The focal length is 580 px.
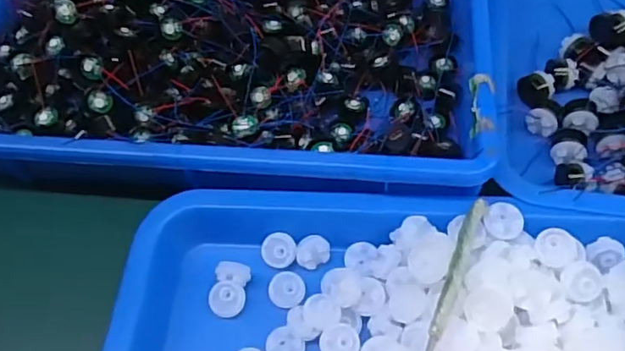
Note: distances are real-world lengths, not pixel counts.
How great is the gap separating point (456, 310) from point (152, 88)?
241 millimetres

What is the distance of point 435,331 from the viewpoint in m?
0.27

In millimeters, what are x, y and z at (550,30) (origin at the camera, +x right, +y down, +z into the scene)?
(182, -112, 437)

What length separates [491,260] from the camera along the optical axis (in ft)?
1.01

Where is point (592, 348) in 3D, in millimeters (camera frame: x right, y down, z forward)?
(132, 81, 273)

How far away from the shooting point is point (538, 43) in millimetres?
433

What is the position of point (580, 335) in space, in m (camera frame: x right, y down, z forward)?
(0.129, 0.077, 0.279)

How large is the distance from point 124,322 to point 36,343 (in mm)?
118

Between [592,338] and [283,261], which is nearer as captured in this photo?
[592,338]

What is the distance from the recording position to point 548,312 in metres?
0.29

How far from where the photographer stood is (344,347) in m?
0.31

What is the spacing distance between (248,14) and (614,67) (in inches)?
9.97

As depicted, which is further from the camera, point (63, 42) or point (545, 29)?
point (545, 29)

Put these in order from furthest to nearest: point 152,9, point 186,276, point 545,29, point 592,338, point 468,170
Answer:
point 545,29 → point 152,9 → point 186,276 → point 468,170 → point 592,338

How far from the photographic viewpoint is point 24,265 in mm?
420

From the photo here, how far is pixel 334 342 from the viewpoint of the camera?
30.8cm

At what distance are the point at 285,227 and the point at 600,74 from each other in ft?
0.78

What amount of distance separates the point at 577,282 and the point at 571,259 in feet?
0.04

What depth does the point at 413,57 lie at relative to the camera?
0.42 meters

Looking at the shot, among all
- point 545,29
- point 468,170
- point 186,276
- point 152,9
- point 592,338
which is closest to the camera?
point 592,338

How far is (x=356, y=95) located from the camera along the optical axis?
0.41 meters

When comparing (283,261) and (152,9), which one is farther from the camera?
(152,9)

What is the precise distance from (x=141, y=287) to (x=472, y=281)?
181 mm
